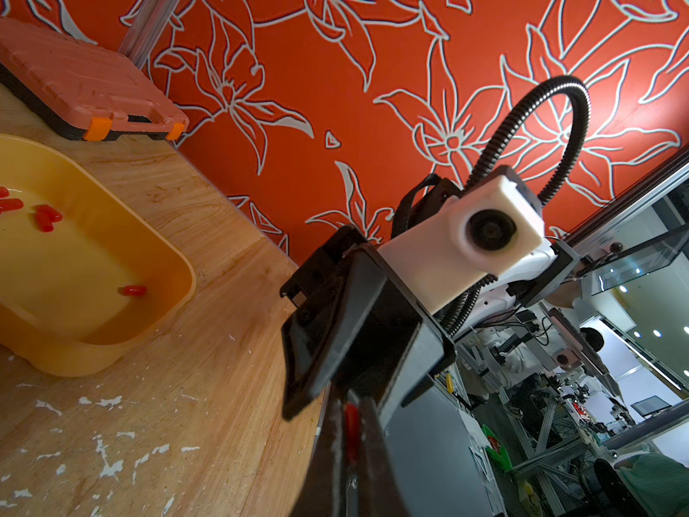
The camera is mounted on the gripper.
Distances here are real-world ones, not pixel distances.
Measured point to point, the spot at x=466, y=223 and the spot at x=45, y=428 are 35.6 cm apart.
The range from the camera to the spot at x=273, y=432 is 39.3 cm.
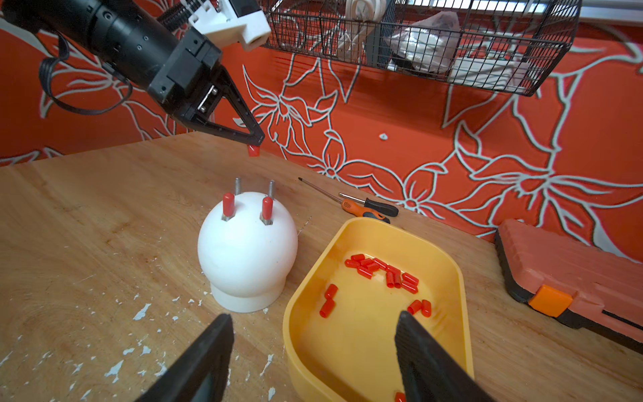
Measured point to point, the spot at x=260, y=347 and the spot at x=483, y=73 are 44.7 cm apart.
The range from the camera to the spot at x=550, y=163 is 42.5 cm.
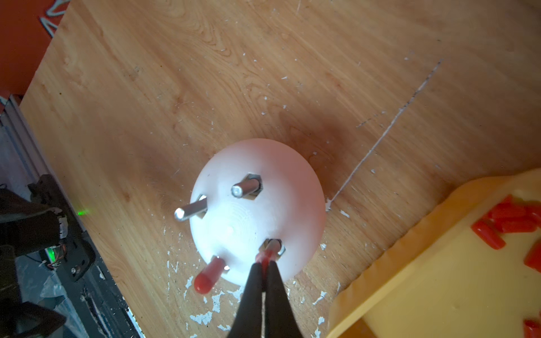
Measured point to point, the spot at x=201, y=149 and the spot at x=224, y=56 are 12.4 cm apart.
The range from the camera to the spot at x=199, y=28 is 27.2 cm.
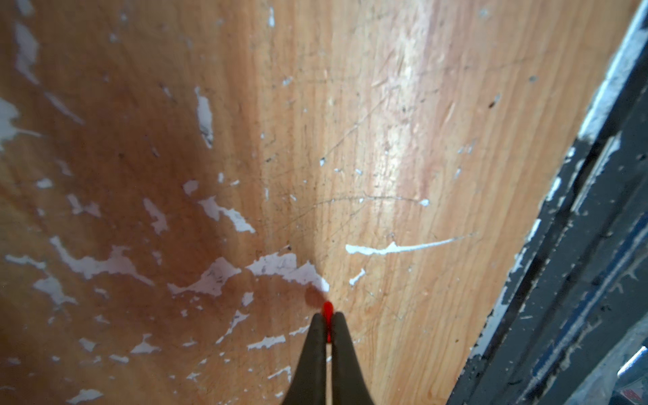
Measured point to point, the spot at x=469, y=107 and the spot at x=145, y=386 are 19.5 cm apart.
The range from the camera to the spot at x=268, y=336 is 11.5 cm.
